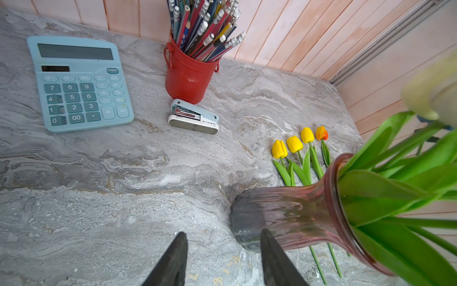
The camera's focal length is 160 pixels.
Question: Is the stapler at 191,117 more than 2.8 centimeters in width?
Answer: Yep

